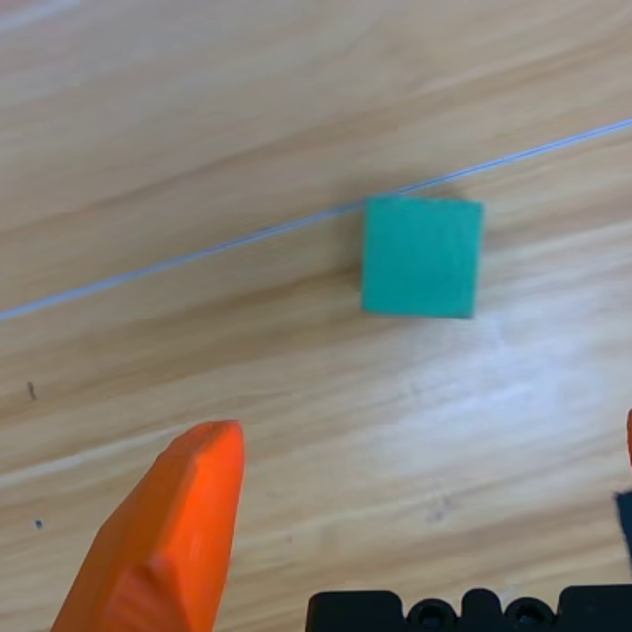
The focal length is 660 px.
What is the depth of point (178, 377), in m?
0.28
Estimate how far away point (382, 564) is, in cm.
30.5
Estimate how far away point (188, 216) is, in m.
0.26
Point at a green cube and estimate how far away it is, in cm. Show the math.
Location: (422, 241)
Opposite edges: (418, 315), (424, 200)
Apparent size = sqrt((424 - 418)^2 + (315 - 200)^2) = 115 px
Real size: about 3.9 cm
Depth = focal length * real size / apparent size = 660 * 3.9 / 115 = 22.4 cm
